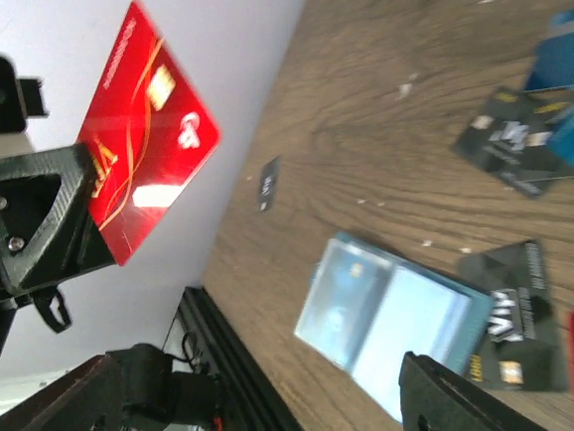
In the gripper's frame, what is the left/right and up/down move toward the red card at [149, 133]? It's 37 millimeters to the left and 49 millimeters up in the gripper's frame.
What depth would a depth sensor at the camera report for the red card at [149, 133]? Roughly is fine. Somewhere near 129 millimeters.
